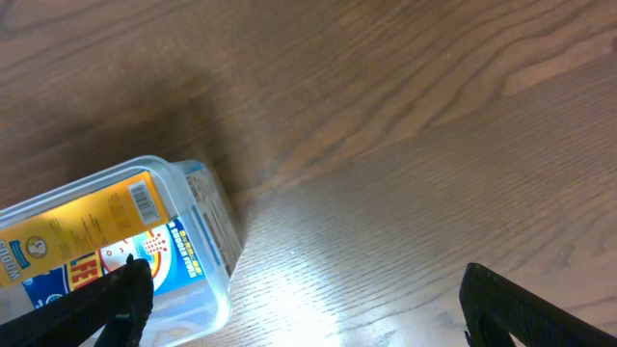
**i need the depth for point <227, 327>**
roughly 32.3 cm

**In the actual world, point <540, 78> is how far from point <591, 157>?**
roughly 9.2 cm

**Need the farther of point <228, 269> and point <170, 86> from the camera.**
point <170, 86>

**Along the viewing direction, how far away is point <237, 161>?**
roughly 29.9 cm

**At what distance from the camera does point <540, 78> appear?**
roughly 28.6 cm

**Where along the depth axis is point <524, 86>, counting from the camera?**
roughly 28.7 cm

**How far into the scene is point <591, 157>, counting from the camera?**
roughly 29.5 cm

